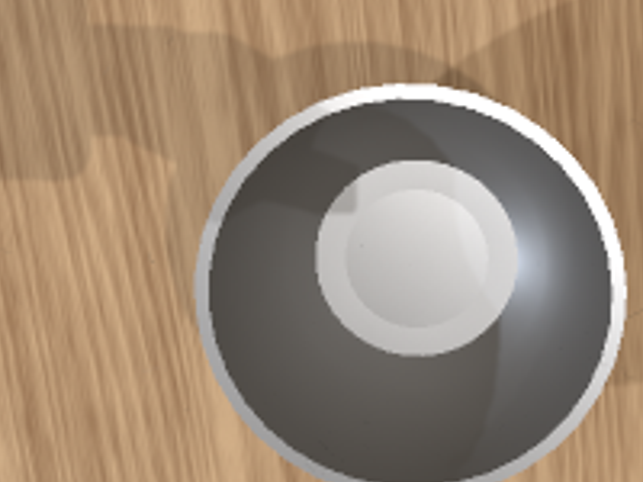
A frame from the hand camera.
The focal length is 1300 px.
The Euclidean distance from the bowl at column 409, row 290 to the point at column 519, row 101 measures 5.3 cm.
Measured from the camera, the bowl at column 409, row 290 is 31.5 cm away.
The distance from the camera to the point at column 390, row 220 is 31.1 cm.
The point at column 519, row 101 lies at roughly 30.5 cm from the camera.
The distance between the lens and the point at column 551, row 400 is 29.2 cm.
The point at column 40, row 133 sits 32.0 cm from the camera.
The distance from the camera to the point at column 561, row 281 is 29.9 cm.
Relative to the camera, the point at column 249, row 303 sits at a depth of 30.2 cm.
